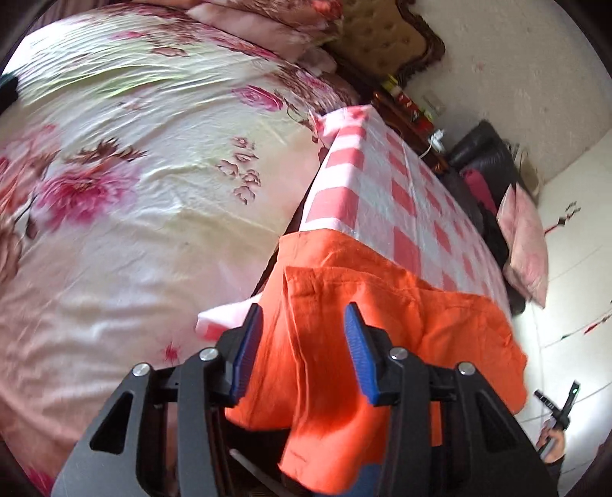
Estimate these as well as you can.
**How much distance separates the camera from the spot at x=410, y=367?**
In camera coordinates, the spot at x=410, y=367 has a depth of 2.5in.

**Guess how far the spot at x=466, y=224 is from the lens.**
The photo places the spot at x=466, y=224 at a depth of 21.9in.

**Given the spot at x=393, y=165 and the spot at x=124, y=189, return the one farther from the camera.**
Comparing how far the spot at x=393, y=165 and the spot at x=124, y=189 are from the camera, the farther is the spot at x=393, y=165.

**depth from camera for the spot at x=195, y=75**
Looking through the camera, the spot at x=195, y=75 is about 15.4in away.

